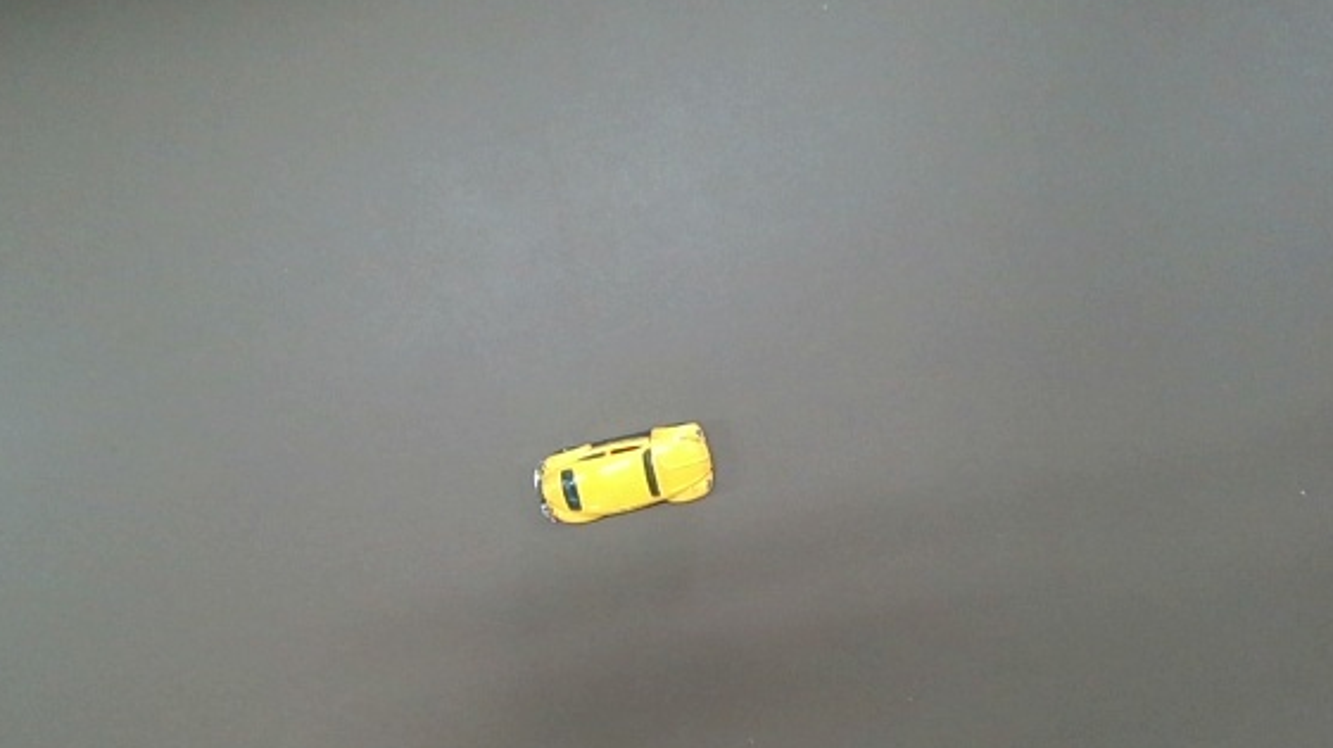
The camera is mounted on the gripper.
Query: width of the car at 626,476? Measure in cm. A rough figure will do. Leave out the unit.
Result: 4
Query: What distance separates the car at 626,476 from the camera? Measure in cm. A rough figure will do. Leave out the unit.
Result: 55
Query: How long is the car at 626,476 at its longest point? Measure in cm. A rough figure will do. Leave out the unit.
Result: 11
